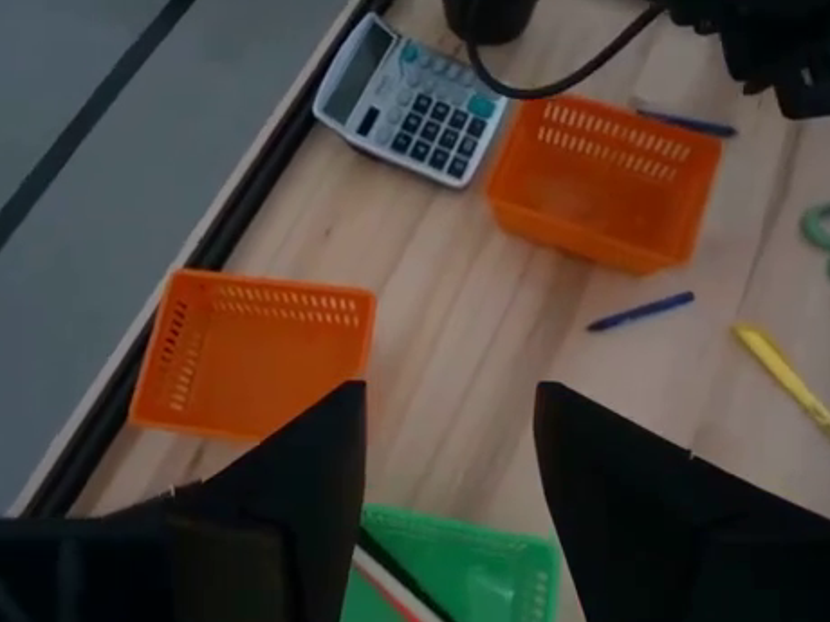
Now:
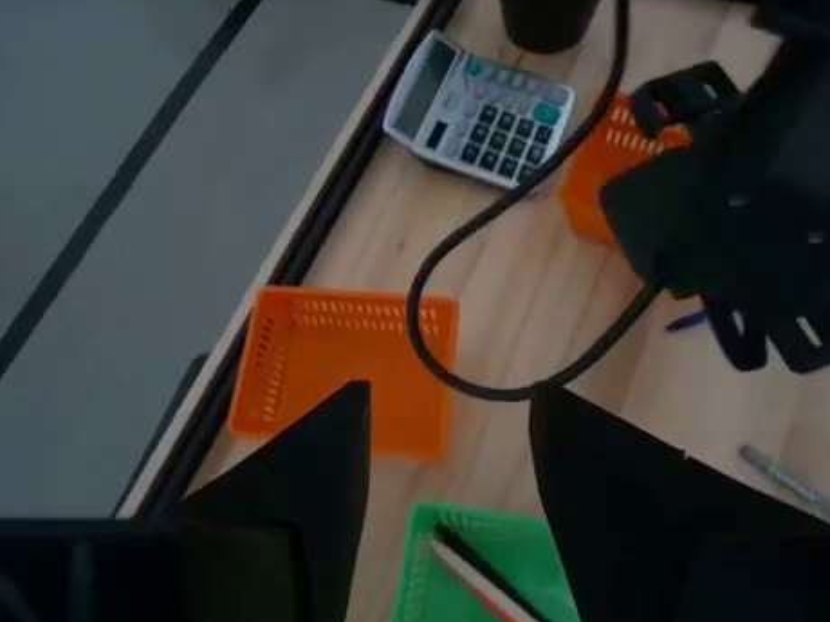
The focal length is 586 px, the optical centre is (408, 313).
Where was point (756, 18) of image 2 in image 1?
moved
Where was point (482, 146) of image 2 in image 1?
[414, 136]
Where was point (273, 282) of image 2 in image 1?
[190, 264]
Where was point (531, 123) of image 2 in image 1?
[465, 115]
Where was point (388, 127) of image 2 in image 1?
[318, 110]
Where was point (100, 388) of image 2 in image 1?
[29, 367]
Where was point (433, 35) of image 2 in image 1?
[371, 17]
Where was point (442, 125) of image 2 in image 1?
[375, 111]
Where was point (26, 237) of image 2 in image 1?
out of view
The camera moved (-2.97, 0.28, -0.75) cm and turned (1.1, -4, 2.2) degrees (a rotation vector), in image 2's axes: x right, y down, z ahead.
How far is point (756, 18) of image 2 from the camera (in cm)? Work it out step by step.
In image 1: it moved, so can't triangulate
Depth ≈ 19.2 cm
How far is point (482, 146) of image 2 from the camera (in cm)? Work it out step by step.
In image 1: (414, 136)
Lens distortion: small
Corrected for the turn = (414, 136) rotated by (-1.1, 4, -2.2) degrees = (448, 147)
Disparity in x = 448 - 482 = -34 px
Pixels from centre = 448 - 408 = 40 px
Depth = (focal length × move right - pixels from centre × move ahead) / disparity = (586 × (-2.97) - 40 × (-0.75)) / (-34) = (-1740.42 - (-30)) / (-34) = -1710.42 / (-34) = 50.3 cm
